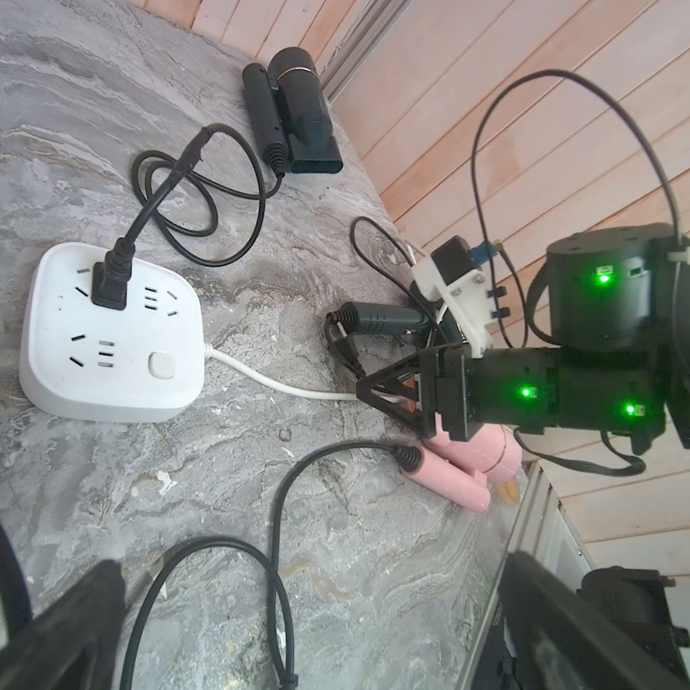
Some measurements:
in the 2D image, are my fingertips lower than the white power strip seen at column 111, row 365 Yes.
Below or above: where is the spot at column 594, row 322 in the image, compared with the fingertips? In the image, the spot at column 594, row 322 is above the fingertips.
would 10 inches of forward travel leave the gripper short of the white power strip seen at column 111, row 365 No.
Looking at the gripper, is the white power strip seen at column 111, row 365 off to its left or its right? Left, that's it.
